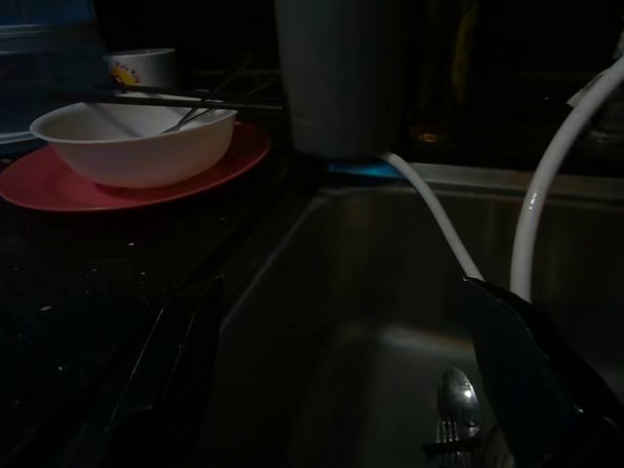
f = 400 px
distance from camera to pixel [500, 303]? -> 3.5 inches
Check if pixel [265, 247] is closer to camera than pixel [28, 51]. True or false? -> true
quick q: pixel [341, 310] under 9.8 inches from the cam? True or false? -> false
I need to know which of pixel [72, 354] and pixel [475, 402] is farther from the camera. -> pixel [475, 402]
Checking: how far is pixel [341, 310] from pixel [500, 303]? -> 12.9 inches
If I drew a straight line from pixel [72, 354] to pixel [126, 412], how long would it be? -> 4.8 inches
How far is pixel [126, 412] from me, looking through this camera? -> 2.4 inches
